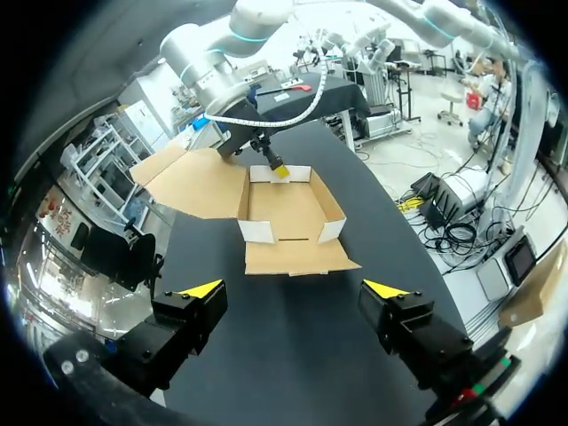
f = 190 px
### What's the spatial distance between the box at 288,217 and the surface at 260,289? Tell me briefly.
Just about 16.4 cm.

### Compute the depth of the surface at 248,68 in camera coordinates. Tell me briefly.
Somewhere near 303.7 cm.

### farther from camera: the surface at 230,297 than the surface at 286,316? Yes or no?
Yes

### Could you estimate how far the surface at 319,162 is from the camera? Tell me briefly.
Estimated at 54.0 cm.

